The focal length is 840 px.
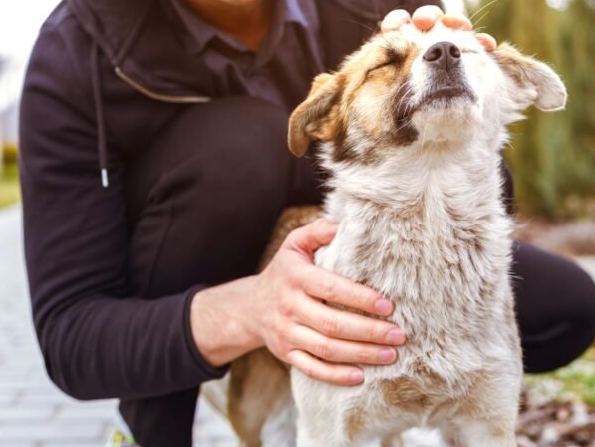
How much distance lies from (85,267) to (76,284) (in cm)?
6

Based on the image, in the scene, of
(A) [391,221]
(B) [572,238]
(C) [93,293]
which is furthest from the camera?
(B) [572,238]

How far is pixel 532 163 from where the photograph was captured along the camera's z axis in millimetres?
10164

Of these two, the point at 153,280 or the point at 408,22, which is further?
the point at 153,280

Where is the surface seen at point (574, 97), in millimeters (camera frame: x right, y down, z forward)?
(3087, -1405, 9250)

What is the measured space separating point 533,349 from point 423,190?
92 centimetres

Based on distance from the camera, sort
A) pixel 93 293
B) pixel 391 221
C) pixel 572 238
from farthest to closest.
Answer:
1. pixel 572 238
2. pixel 93 293
3. pixel 391 221

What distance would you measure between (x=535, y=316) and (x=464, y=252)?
2.29ft

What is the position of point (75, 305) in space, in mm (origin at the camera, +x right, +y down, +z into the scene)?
(-665, 246, 2510)

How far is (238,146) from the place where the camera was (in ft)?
8.53

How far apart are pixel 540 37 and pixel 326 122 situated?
8.38 m

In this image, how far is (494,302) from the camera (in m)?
2.08

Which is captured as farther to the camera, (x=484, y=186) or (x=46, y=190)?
(x=46, y=190)

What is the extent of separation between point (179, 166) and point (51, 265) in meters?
0.49

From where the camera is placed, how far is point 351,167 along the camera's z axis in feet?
7.12

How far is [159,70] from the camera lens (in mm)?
2587

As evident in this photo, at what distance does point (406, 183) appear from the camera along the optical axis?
6.86 feet

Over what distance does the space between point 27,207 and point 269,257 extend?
768 mm

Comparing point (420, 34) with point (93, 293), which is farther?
point (93, 293)

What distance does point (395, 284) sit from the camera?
2056 mm

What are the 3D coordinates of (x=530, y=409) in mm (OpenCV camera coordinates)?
(1032, 822, 3684)

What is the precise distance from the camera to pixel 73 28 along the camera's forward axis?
2.65 metres

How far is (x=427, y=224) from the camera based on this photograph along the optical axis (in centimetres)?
209
